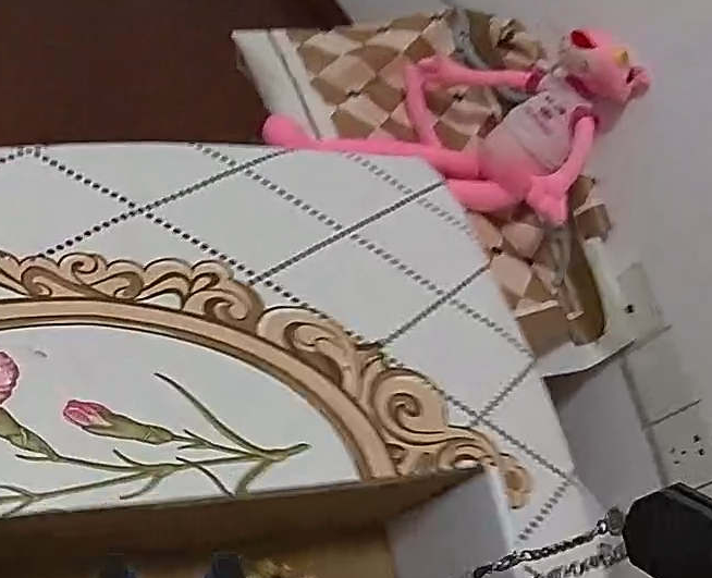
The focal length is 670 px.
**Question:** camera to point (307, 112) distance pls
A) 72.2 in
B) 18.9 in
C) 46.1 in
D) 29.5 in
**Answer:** D) 29.5 in

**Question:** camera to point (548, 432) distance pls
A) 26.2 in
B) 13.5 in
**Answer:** B) 13.5 in

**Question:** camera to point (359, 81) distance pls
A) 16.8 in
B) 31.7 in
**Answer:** B) 31.7 in

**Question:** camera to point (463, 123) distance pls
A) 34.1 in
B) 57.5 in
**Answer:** A) 34.1 in

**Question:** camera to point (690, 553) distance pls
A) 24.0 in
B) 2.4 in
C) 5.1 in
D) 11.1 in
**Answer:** C) 5.1 in

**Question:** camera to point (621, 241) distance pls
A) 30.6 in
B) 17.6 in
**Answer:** A) 30.6 in

